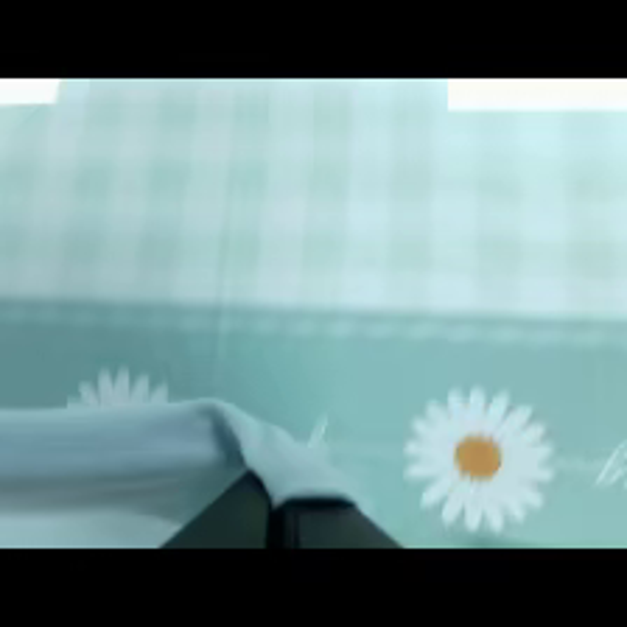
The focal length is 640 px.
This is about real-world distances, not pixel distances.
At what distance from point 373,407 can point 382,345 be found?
0.187 feet

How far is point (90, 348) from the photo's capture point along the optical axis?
23.88 inches

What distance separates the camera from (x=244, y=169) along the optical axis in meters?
0.648

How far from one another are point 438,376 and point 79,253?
365mm

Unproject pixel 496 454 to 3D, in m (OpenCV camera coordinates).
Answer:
(0.189, 0.088, 0.539)

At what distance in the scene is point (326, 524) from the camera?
144mm

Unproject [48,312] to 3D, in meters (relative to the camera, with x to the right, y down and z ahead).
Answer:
(-0.216, -0.037, 0.622)

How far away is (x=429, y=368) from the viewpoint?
56.7 centimetres

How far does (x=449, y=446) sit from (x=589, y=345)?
15.1cm

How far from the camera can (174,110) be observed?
0.677m

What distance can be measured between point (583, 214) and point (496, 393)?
0.189m

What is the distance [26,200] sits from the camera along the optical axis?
664 millimetres

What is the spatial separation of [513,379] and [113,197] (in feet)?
1.391

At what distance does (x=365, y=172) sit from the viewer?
63.2 centimetres

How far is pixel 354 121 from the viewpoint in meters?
0.652

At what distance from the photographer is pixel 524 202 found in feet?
1.963

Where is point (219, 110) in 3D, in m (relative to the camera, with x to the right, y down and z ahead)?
(-0.055, -0.251, 0.672)

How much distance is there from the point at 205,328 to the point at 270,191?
0.506 feet
